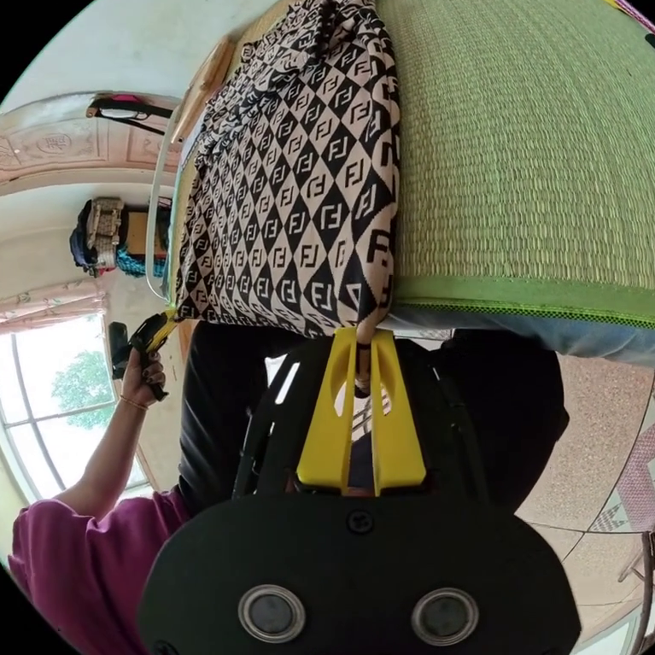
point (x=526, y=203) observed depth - 9.3 centimeters.
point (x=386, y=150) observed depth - 13.9 centimeters.
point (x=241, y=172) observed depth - 33.1 centimeters.
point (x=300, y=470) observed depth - 6.1 centimeters.
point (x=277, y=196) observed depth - 25.6 centimeters.
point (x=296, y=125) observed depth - 23.4 centimeters.
